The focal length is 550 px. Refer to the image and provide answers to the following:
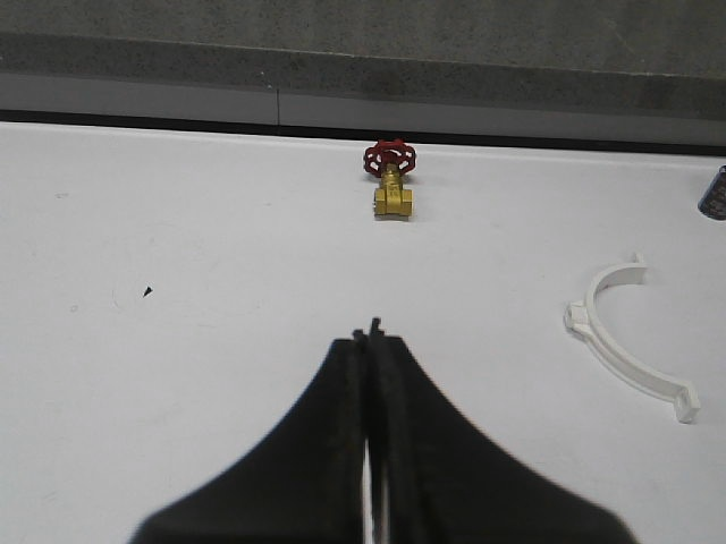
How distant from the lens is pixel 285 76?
0.56 m

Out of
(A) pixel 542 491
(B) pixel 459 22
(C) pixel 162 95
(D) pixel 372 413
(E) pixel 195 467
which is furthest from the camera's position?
(C) pixel 162 95

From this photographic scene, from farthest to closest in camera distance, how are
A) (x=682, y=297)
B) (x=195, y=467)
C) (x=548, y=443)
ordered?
(x=682, y=297) > (x=548, y=443) > (x=195, y=467)

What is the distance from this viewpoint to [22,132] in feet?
1.87

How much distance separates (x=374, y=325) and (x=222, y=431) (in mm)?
125

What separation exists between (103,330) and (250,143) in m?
0.26

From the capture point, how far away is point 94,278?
0.44 meters

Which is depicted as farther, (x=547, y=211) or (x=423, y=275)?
(x=547, y=211)

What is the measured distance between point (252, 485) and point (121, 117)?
1.980ft

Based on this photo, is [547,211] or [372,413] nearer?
[372,413]

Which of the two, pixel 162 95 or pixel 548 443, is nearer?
pixel 548 443

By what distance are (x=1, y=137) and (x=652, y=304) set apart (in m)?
0.63

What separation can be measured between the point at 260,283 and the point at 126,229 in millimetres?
132

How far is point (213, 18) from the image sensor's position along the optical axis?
0.52 m

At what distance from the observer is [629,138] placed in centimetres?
62.4

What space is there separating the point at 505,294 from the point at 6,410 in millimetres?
363

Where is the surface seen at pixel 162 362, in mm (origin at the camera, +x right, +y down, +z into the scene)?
(-139, 80, 386)

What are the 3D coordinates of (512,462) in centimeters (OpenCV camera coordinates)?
(1.9, 2.8, 7.2)

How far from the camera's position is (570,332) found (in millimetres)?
433

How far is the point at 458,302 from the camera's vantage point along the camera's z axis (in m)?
0.45

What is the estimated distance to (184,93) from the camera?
57.1 cm

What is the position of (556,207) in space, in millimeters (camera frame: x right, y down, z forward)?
(189, -38, 549)

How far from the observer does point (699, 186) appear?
59.5 centimetres
